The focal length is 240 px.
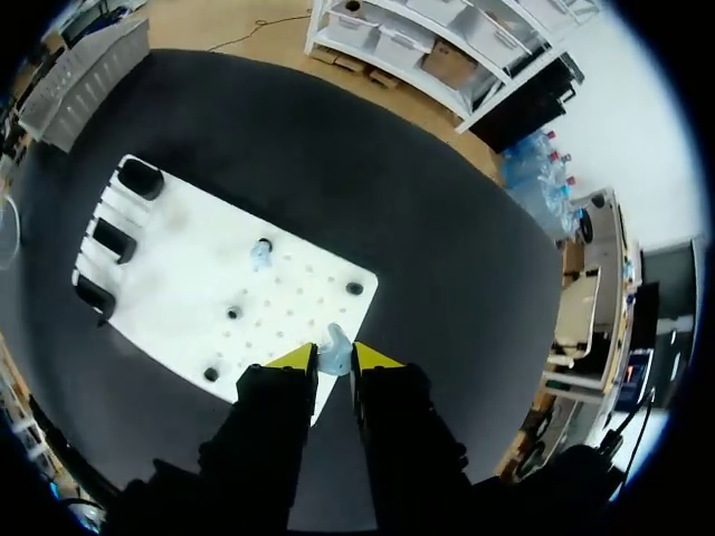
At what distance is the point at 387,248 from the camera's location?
0.22 meters

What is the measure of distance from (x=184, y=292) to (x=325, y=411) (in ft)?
0.53

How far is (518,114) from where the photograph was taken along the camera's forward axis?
0.94 metres

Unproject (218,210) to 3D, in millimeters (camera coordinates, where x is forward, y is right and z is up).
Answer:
(177, -105, 42)

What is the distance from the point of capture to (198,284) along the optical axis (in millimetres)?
167

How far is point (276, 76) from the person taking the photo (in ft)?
0.69

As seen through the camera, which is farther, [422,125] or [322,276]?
[422,125]

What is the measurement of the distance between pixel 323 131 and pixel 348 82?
130.4 cm

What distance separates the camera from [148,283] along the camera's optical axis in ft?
0.50

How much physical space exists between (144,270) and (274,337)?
13.3cm

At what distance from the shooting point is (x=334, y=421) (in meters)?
0.19

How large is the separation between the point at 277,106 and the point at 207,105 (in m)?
0.08

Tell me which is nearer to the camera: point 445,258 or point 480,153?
point 445,258

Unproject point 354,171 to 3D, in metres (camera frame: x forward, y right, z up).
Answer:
(0.218, 0.011, 0.086)

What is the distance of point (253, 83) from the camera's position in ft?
0.66

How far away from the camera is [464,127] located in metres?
1.22

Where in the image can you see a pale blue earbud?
[332, 346]

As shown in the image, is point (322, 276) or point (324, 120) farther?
point (324, 120)
